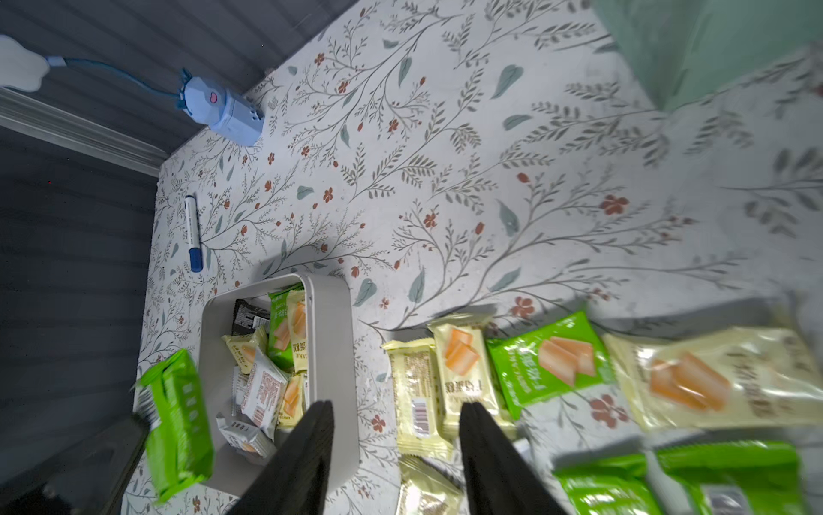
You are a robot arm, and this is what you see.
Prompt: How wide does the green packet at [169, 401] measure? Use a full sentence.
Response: The real-world width of the green packet at [169, 401] is close to 3.7cm.

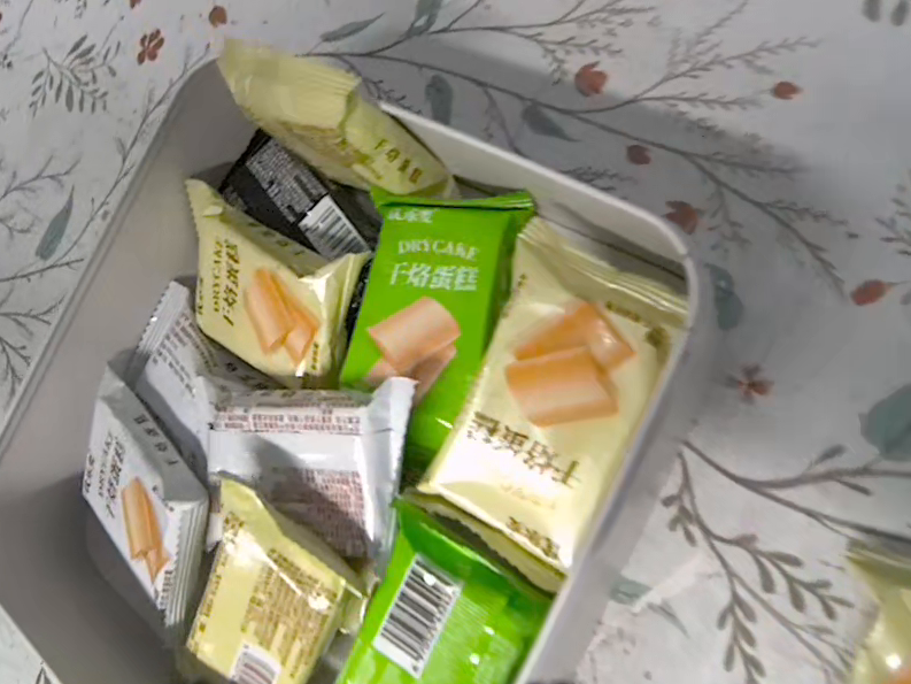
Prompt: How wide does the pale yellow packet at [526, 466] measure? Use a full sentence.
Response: The real-world width of the pale yellow packet at [526, 466] is close to 4.2cm.

